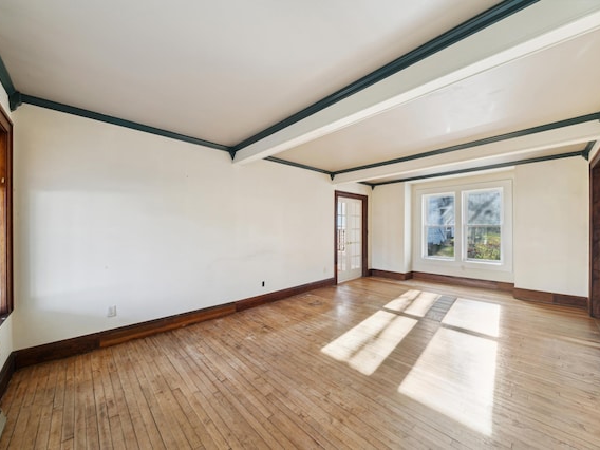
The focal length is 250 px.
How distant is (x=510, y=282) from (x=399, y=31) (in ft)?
18.5

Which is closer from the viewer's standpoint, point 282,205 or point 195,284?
point 195,284

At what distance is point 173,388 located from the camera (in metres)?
2.11

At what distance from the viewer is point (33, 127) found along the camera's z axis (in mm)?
2396

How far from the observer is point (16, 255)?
2.29 m

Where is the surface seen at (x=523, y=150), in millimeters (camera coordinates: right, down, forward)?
(2917, -978, 3422)

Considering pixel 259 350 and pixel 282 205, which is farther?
pixel 282 205

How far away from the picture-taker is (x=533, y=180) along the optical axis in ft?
15.4

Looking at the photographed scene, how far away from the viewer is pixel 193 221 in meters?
3.51

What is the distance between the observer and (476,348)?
291 cm

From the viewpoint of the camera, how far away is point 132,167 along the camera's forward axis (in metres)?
2.98

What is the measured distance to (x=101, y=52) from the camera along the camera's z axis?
1789 millimetres

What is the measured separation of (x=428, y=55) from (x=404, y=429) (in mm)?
2618

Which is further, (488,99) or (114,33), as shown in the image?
(488,99)

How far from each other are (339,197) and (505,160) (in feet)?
10.3

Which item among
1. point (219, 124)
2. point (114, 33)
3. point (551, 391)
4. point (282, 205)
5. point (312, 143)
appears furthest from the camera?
point (282, 205)

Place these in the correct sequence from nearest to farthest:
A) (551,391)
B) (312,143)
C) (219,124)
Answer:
(551,391), (219,124), (312,143)

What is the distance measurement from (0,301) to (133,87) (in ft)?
7.42

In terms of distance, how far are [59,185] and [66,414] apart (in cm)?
212

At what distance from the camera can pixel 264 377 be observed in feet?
7.49

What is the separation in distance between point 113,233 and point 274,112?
7.67 feet

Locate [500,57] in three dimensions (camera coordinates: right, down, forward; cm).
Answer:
(123, -103, 160)

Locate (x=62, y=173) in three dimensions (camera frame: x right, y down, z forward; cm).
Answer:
(-252, -54, 253)
